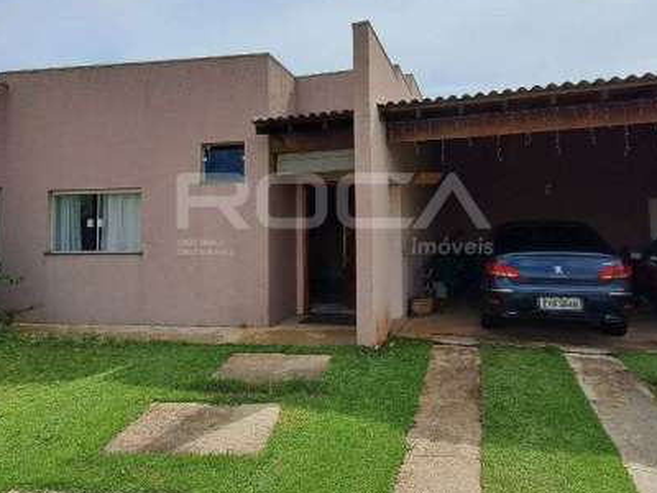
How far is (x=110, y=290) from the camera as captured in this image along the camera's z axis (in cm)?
811

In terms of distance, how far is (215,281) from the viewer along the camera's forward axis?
7.77m

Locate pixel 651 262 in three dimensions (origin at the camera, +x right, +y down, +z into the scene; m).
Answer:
(5.21, 0.23, 7.93)

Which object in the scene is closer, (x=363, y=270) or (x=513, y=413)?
(x=513, y=413)

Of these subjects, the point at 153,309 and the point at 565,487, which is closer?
the point at 565,487

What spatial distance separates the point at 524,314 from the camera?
6.08m

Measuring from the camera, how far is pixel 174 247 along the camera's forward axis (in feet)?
25.8

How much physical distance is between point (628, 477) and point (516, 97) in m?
3.99

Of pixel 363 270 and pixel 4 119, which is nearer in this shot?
pixel 363 270

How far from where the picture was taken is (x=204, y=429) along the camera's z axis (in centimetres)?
413

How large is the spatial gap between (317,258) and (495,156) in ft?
15.2

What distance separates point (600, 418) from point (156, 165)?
6825 millimetres

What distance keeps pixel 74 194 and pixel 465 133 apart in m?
6.39

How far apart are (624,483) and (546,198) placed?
8571 mm

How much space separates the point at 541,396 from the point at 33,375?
530 centimetres

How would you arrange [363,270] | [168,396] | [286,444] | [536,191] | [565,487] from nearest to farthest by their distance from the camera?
[565,487], [286,444], [168,396], [363,270], [536,191]

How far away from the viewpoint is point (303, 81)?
28.7 ft

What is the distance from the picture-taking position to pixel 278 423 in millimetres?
4190

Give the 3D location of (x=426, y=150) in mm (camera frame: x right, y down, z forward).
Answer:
(1904, -1893, 9485)

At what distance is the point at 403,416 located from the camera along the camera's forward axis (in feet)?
14.0

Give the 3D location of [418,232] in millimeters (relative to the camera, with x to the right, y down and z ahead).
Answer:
(1682, -285, 9254)

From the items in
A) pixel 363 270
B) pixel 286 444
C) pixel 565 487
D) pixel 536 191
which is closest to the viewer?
pixel 565 487

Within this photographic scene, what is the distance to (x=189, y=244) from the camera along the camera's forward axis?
7822 mm
